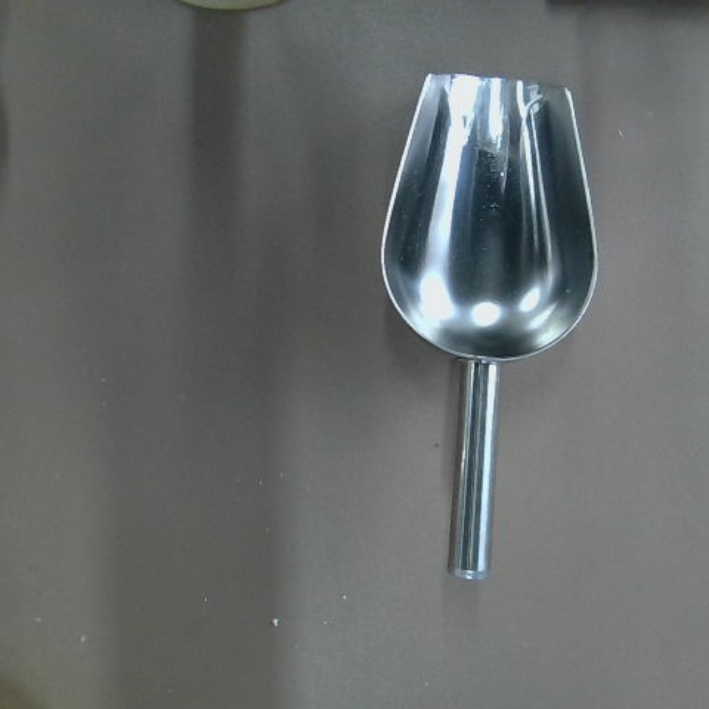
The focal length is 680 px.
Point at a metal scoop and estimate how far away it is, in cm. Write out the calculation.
Pixel: (489, 244)
Edge pixels: (460, 576), (505, 79)
Span in pixels = √((505 − 460)² + (576 − 79)²) = 499 px
Physical span ≈ 23.2 cm
Depth = focal length × physical span ÷ span in pixels = 680 × 23.2 ÷ 499 = 31.6 cm
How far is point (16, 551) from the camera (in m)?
0.342
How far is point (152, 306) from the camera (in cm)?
34.1
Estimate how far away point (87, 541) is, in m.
0.342
